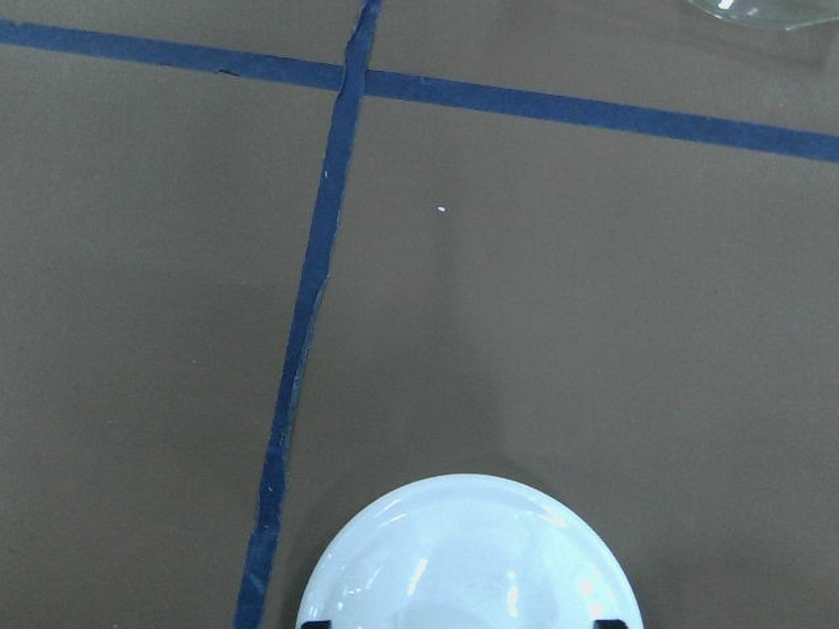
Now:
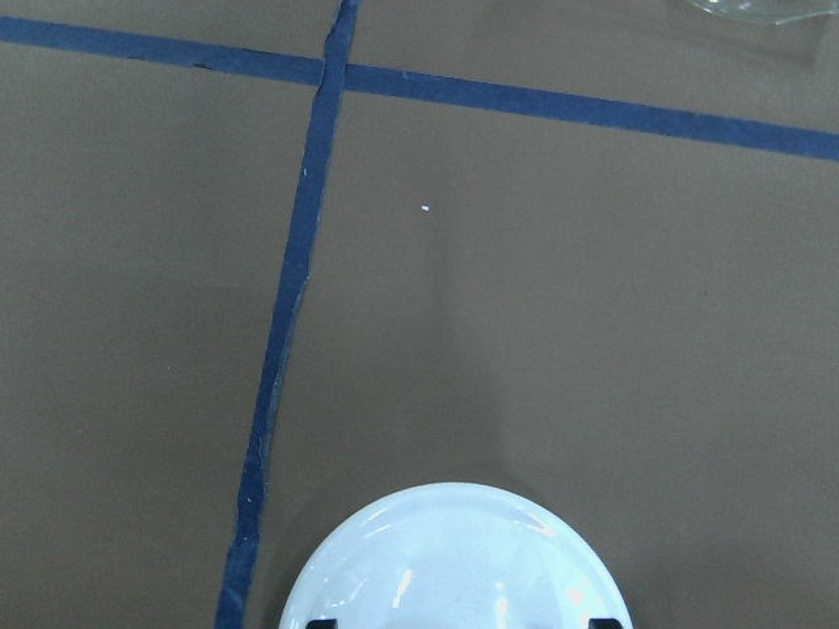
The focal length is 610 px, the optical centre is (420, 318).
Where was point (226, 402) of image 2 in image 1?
[249, 395]
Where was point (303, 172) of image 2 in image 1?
[324, 174]
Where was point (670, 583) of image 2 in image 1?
[678, 575]
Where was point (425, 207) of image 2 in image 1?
[441, 208]
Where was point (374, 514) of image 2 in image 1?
[390, 504]
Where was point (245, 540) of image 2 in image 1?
[266, 528]
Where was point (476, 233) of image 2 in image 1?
[491, 234]
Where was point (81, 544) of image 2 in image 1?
[110, 530]
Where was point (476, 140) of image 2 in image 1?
[491, 144]
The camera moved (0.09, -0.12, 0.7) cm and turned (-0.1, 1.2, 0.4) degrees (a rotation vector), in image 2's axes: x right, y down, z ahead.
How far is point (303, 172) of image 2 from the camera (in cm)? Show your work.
Match in image 1: (324, 174)
Lens distortion: small
With the camera's turn undone = (324, 174) rotated by (0.1, -1.2, -0.4) degrees = (310, 173)
Shift in x = 310 - 303 = 7 px, too small to triangulate
Estimated depth: about 21.3 cm
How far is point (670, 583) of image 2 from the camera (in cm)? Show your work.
Match in image 1: (678, 575)
Lens distortion: small
With the camera's turn undone = (678, 575) rotated by (0.1, -1.2, -0.4) degrees = (665, 570)
Shift in y = 570 - 583 = -13 px
Pixels from centre = 570 - 318 = 252 px
Depth = (focal length * move down - pixels from centre * move ahead) / shift = (610 * (-0.12) - 252 * 0.7) / (-13) = (-73.2 - 176.4) / (-13) = -249.6 / (-13) = 19.2 cm
